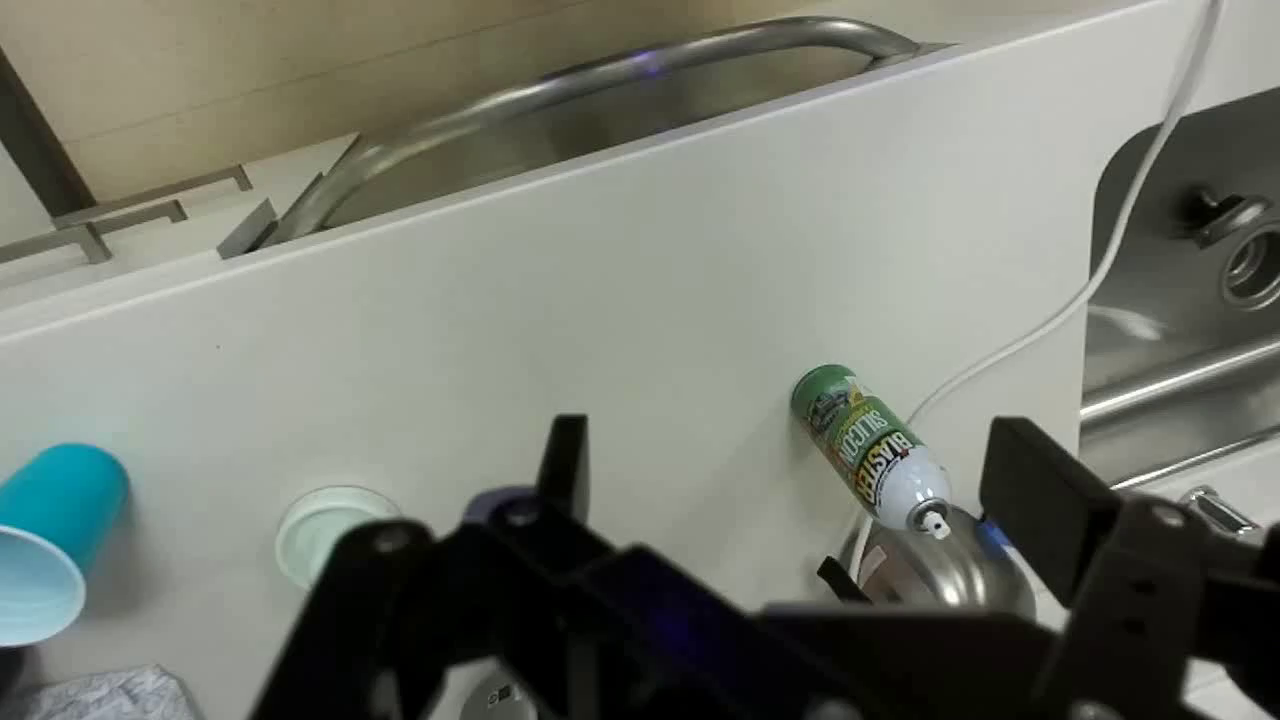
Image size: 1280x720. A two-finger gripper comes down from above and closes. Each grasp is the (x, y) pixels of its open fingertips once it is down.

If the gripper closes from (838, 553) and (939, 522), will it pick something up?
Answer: No

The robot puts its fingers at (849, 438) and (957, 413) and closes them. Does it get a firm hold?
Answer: No

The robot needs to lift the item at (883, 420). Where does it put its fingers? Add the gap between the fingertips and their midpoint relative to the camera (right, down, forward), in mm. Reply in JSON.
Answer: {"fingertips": [[850, 500], [961, 482]], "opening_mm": 88, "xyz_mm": [190, 95, 534]}

